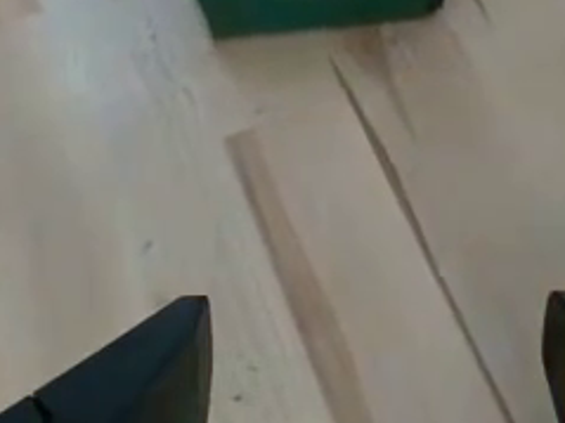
Prompt: From where the camera stands, is the point at <121, 358> or the point at <93, 254> closer? Return JSON.
Response: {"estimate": "point at <121, 358>"}

Prompt: Estimate the camera's range to the point at <296, 218>. Use centimeters. Return JSON.
Response: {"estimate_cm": 24.1}

Prompt: How far away from the viewer does the point at <542, 128> sit? Use centimeters. Return JSON.
Response: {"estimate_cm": 24.1}

Prompt: Guess how far the point at <237, 171> is from the lens. Use centimeters. Return JSON.
Response: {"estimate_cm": 25.0}

Prompt: Depth estimate for the point at <336, 265>, please. Use centimeters. Return JSON.
Response: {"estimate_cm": 23.3}

Prompt: How far is the point at <388, 95> from where the picture was taken? Use centimeters. Return JSON.
Response: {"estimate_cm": 25.3}

Prompt: need distance the point at <296, 218> to the point at <388, 95>
Use centimeters. Return JSON.
Response: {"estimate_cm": 5.2}

Prompt: I'd like to know the distance between the point at <237, 171> and the point at <336, 265>. Use centimeters. Return JSON.
Response: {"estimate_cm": 4.6}

